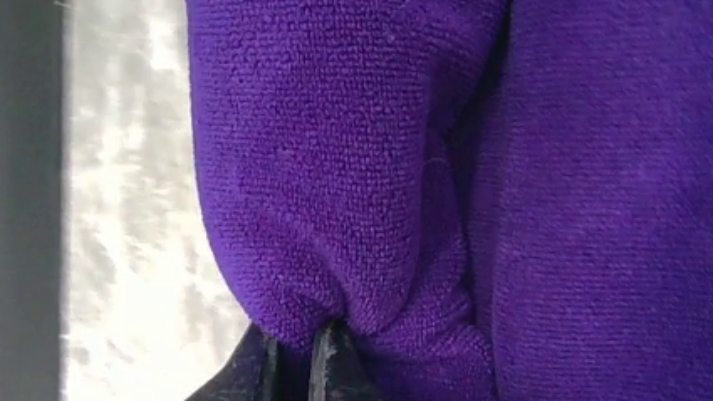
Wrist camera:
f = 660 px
How far are you from the purple towel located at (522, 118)? Measure from the fingertips. (Unit: cm)
7 centimeters
